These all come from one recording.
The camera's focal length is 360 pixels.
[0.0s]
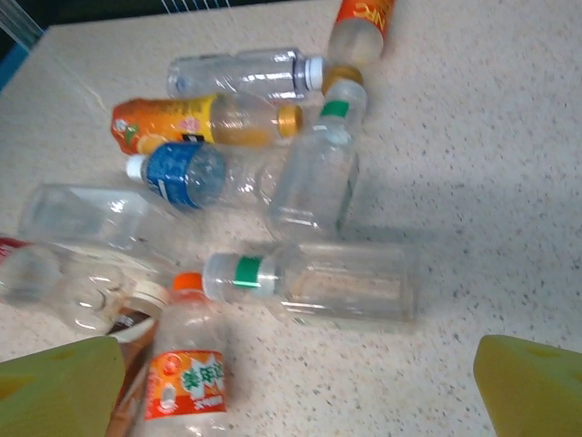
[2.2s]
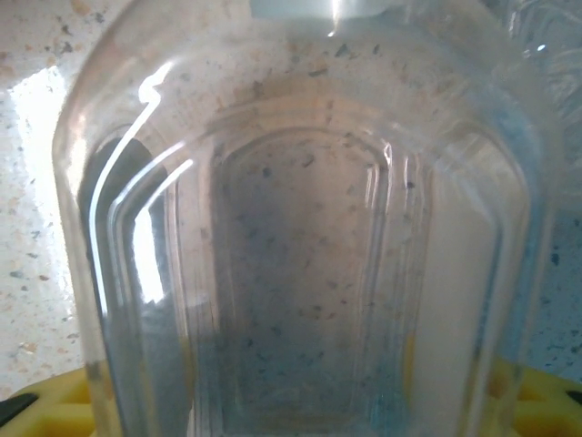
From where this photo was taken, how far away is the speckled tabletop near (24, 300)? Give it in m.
About 0.095 metres

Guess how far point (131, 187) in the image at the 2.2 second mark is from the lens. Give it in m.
About 0.091 metres

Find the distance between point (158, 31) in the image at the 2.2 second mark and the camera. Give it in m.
About 0.082 metres

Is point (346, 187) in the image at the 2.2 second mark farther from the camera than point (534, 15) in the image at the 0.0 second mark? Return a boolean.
False

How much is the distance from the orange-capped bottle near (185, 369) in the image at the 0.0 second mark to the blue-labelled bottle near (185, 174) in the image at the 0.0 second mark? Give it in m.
About 0.162 metres

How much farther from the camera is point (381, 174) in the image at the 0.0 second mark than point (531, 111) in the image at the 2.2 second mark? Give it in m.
0.244 metres

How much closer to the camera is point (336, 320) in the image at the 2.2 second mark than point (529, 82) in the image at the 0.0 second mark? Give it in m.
0.237 metres

